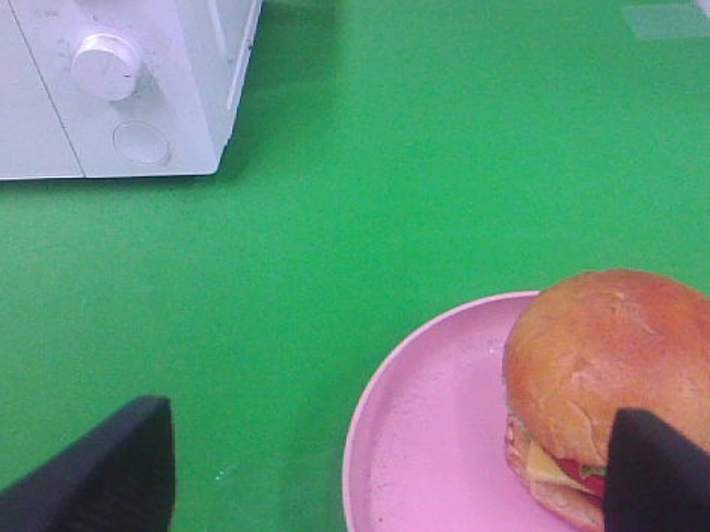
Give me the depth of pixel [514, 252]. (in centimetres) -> 46.6
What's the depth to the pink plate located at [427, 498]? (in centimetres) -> 36.6
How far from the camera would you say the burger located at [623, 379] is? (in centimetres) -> 29.7
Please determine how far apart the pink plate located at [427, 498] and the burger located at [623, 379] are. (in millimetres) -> 120
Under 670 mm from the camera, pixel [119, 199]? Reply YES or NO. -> YES
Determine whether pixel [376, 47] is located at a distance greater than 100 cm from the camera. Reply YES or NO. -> NO
